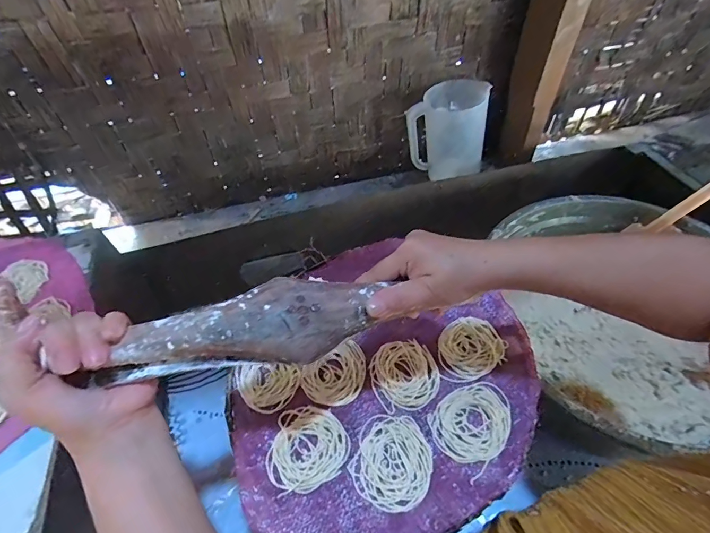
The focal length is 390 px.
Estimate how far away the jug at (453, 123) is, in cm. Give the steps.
Edges: (448, 80), (448, 178)
Actual size ≈ 18.6 cm
Apparent size = 178 - 80 = 98 px
Distance = focal length × actual size / apparent size = 390 × 18.6 / 98 = 74.0 cm
